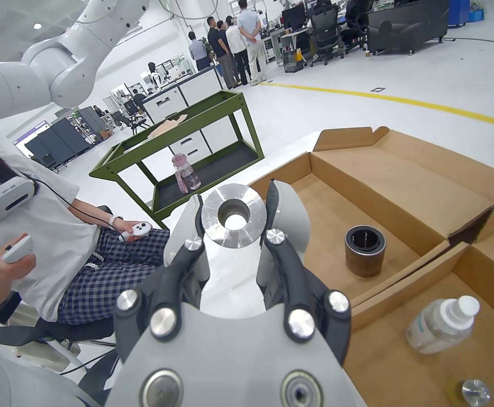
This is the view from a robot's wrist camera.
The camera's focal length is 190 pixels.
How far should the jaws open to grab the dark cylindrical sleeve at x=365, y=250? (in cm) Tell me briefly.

Maybe 5.0cm.

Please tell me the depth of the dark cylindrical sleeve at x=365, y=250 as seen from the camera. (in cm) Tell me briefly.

About 24.8cm.

